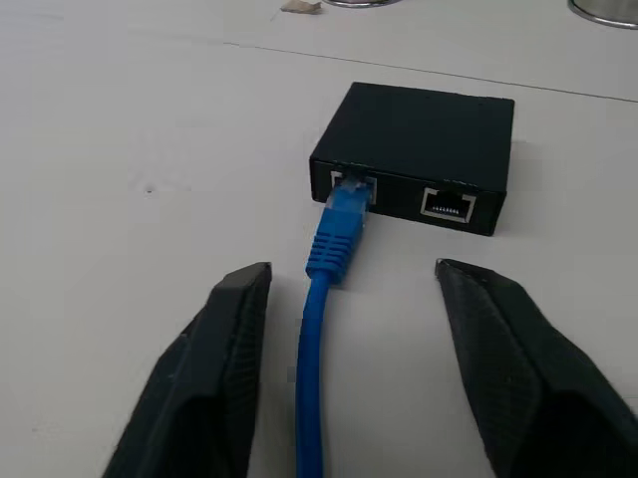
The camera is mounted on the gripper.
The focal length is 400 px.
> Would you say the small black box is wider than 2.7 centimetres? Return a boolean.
True
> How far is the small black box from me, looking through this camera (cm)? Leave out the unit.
11.8
